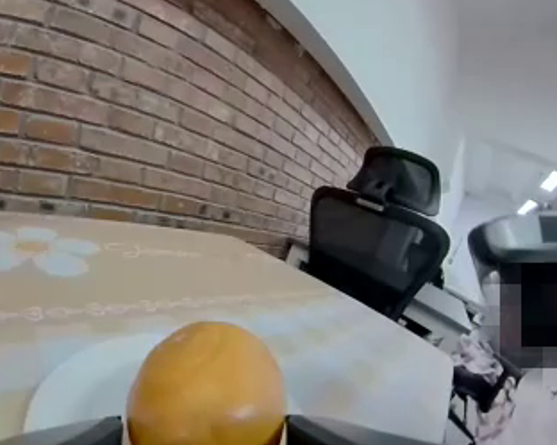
Let me know the depth of the round orange food at pixel 206,397. Measure in metres. Leave out the unit. 0.07
Distance from camera: which is greater, the white plate at pixel 65,394 or point 25,233? point 25,233
What's the camera's distance to point 118,265 (metres)? Leave out the unit. 0.29
Point 293,202 and point 199,218: which is further from the camera? point 293,202
